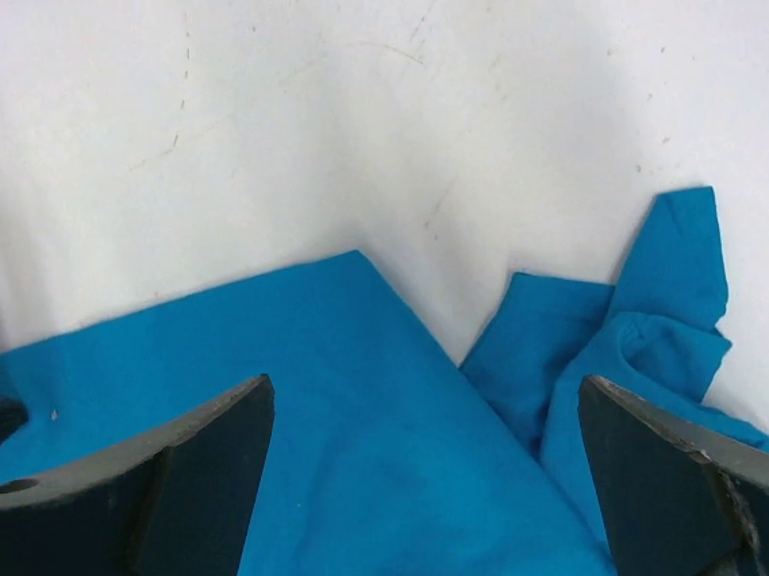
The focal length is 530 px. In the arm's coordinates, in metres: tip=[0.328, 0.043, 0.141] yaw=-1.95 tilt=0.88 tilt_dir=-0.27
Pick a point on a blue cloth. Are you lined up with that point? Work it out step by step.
Blue cloth: pixel (427, 514)
Spot straight below the gripper: (460, 355)
Offset right in the picture ≈ -0.017 m
Offset up in the picture ≈ -0.080 m
Picture right, in the arm's axes = (cos(yaw), sin(yaw)) = (cos(-1.95), sin(-1.95)) = (-0.370, -0.929)
Picture up, in the arm's axes = (-sin(yaw), cos(yaw)) = (0.929, -0.370)
Move = offset right · picture right + offset up · picture up = -0.017 · (-0.370, -0.929) + (-0.080) · (0.929, -0.370) = (-0.068, 0.045) m
Target = tip + move = (0.328, 0.043) + (-0.068, 0.045) = (0.260, 0.088) m
Length of the move = √((-0.068)² + 0.045²) = 0.082 m
Lined up (within 0.02 m)? 0.082 ≥ 0.02, so no
